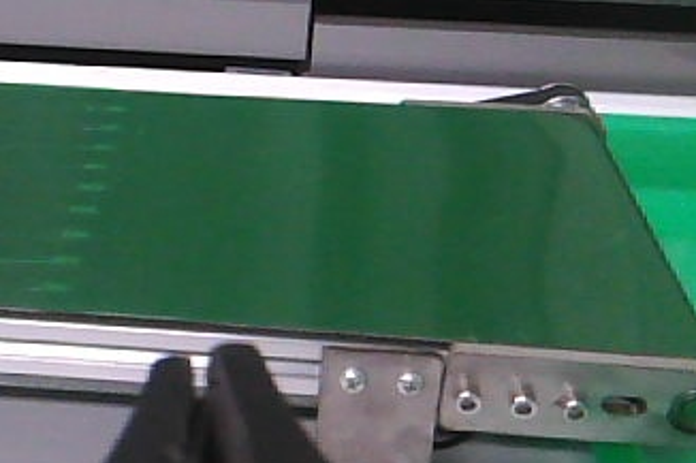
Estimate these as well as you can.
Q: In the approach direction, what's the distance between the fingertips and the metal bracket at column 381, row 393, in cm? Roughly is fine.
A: 15 cm along the approach axis.
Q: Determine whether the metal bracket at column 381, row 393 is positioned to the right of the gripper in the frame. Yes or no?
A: Yes
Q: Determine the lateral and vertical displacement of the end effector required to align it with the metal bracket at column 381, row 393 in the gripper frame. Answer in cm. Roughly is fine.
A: You'd move 5 cm right and 10 cm down.
